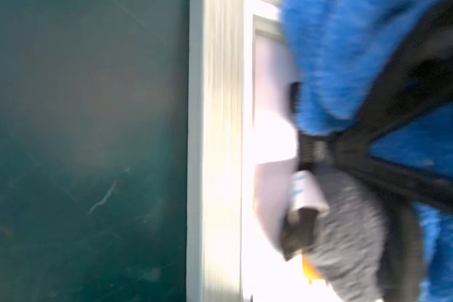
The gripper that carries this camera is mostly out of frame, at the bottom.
on the wrist cam picture how far up or down is the blue cloth seen at (x=354, y=45) from where the fingers aim -> 88 mm up.
Determine the axial distance between the fingertips and the blue cloth seen at (x=354, y=45). -> 20 mm.
How big is the sideways gap from the hand to the blue cloth seen at (x=354, y=45), and which way? -> 44 mm right.
